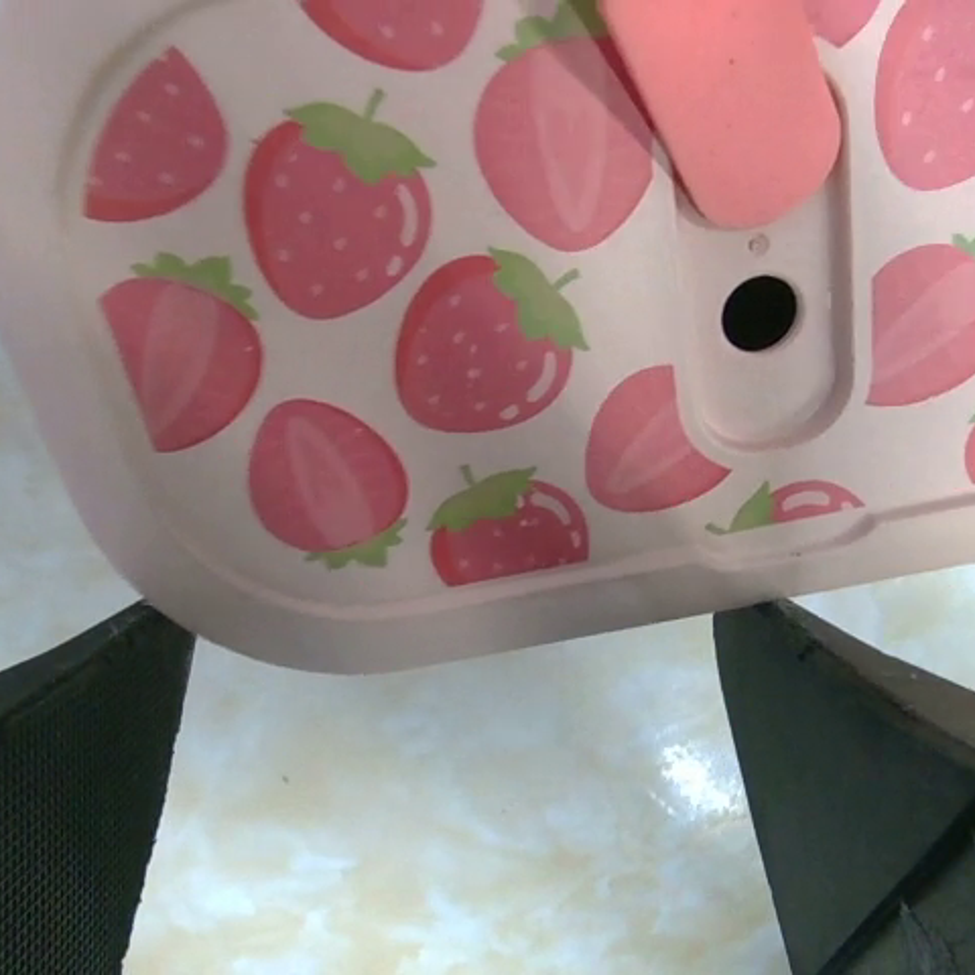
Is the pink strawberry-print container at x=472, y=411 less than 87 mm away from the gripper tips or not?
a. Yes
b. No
a
